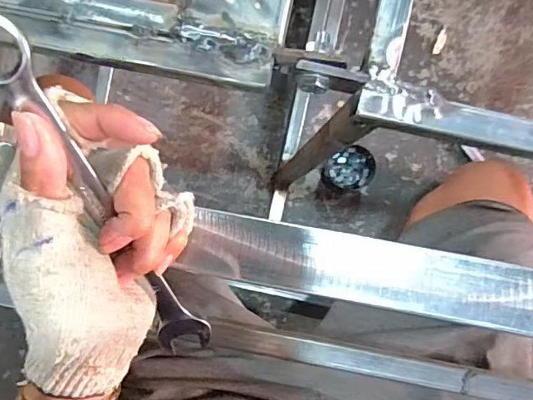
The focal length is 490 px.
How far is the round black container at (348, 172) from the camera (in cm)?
70.0
